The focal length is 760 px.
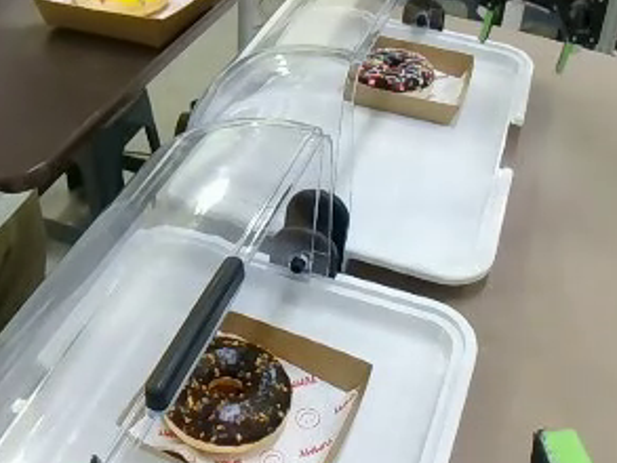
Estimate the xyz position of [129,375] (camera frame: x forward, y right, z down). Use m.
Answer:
(0.541, -0.130, 0.106)

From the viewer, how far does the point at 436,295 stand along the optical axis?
64.9 cm

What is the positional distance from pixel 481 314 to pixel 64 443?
1.162 feet

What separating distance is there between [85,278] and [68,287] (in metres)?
0.018

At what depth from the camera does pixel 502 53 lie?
0.948m

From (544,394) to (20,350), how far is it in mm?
405

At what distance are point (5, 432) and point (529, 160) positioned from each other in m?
0.596

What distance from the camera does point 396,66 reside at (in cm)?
87.6

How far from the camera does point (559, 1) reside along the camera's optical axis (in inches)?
29.46

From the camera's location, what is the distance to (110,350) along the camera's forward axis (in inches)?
21.89

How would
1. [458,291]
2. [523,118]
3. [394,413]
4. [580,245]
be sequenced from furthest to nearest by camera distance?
[523,118]
[580,245]
[458,291]
[394,413]

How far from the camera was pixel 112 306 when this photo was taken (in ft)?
1.928

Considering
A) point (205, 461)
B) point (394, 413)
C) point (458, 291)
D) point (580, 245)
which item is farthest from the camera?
point (580, 245)

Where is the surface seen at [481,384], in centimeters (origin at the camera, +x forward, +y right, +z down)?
(58.4, 13.7, 11.9)

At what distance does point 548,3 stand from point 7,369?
2.084 feet

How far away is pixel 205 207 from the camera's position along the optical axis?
2.213 ft

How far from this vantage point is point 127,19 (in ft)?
1.842

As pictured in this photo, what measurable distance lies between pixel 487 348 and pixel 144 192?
1.084 feet

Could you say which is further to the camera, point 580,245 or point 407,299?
point 580,245

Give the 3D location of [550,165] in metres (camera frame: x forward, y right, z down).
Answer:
(0.810, 0.267, -0.073)

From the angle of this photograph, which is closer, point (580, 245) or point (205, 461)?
point (205, 461)

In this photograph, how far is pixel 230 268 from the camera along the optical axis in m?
0.377
